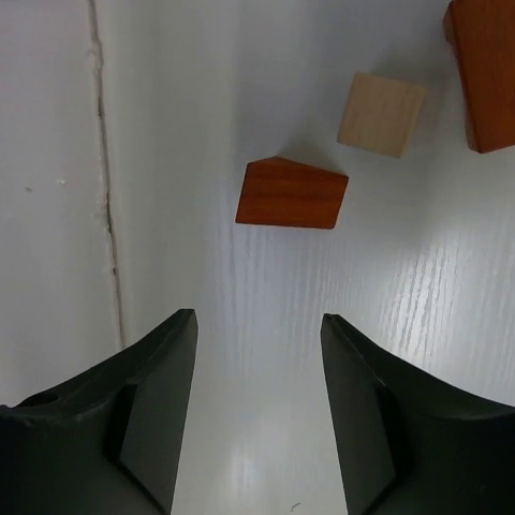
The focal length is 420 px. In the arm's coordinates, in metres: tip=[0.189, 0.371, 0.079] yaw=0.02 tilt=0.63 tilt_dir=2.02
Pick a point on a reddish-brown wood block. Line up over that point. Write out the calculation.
Reddish-brown wood block: at (290, 193)
Where the gripper would land: (306, 255)
Gap right in the picture ≈ -0.004 m
Gap up in the picture ≈ 0.037 m
Picture right, in the arm's axes = (cos(yaw), sin(yaw)) = (cos(0.02), sin(0.02)) = (1.000, 0.020)
Picture up, in the arm's axes = (-sin(yaw), cos(yaw)) = (-0.020, 1.000)
Move = gap right · picture right + gap up · picture up = -0.004 · (1.000, 0.020) + 0.037 · (-0.020, 1.000) = (-0.005, 0.037) m
Target = tip + move = (0.189, 0.371) + (-0.005, 0.037) = (0.184, 0.408) m
Distance to move = √((-0.005)² + 0.037²) = 0.037 m
Lined up before moving (within 0.02 m)? 0.037 ≥ 0.02, so no
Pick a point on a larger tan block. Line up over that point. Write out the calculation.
Larger tan block: at (382, 106)
Where the gripper would land: (306, 255)
Gap right in the picture ≈ 0.037 m
Gap up in the picture ≈ 0.076 m
Picture right, in the arm's axes = (cos(yaw), sin(yaw)) = (cos(0.02), sin(0.02)) = (1.000, 0.020)
Picture up, in the arm's axes = (-sin(yaw), cos(yaw)) = (-0.020, 1.000)
Move = gap right · picture right + gap up · picture up = 0.037 · (1.000, 0.020) + 0.076 · (-0.020, 1.000) = (0.035, 0.077) m
Target = tip + move = (0.189, 0.371) + (0.035, 0.077) = (0.224, 0.448) m
Distance to move = √(0.035² + 0.077²) = 0.085 m
Lined up before moving (within 0.02 m)? 0.085 ≥ 0.02, so no
